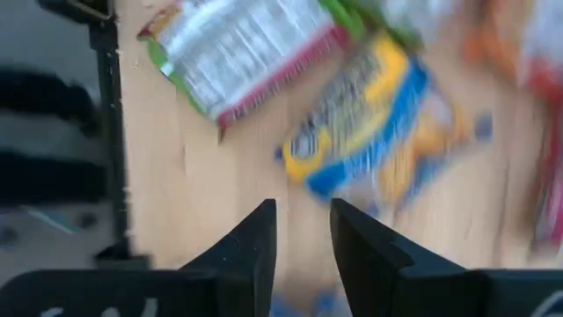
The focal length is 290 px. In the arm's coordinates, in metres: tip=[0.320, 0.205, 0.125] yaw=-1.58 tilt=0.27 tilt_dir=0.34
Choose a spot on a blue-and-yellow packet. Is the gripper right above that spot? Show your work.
Blue-and-yellow packet: at (369, 132)
Where the gripper would land: (307, 172)
Gap right in the image: about 0.041 m
Gap up in the image: about 0.027 m
Image right, in the arm's axes = (cos(yaw), sin(yaw)) = (cos(-1.58), sin(-1.58)) = (-0.009, -1.000)
Image up, in the arm's axes = (-sin(yaw), cos(yaw)) = (1.000, -0.009)
Move = gap right * image right + gap up * image up = 0.041 * (-0.009, -1.000) + 0.027 * (1.000, -0.009) = (0.027, -0.041) m
Target = tip + move = (0.320, 0.205) + (0.027, -0.041) = (0.347, 0.164) m
Distance to move = sqrt(0.027^2 + (-0.041)^2) = 0.049 m
Lined up (within 0.02 m)? 0.049 >= 0.02, so no
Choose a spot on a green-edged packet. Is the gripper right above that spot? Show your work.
Green-edged packet: at (246, 48)
Where the gripper would land: (307, 172)
Gap right in the image: about -0.040 m
Gap up in the image: about 0.082 m
Image right, in the arm's axes = (cos(yaw), sin(yaw)) = (cos(-1.58), sin(-1.58)) = (-0.009, -1.000)
Image up, in the arm's axes = (-sin(yaw), cos(yaw)) = (1.000, -0.009)
Move = gap right * image right + gap up * image up = -0.040 * (-0.009, -1.000) + 0.082 * (1.000, -0.009) = (0.082, 0.039) m
Target = tip + move = (0.320, 0.205) + (0.082, 0.039) = (0.402, 0.244) m
Distance to move = sqrt(0.082^2 + 0.039^2) = 0.091 m
Lined up (within 0.02 m)? 0.091 >= 0.02, so no
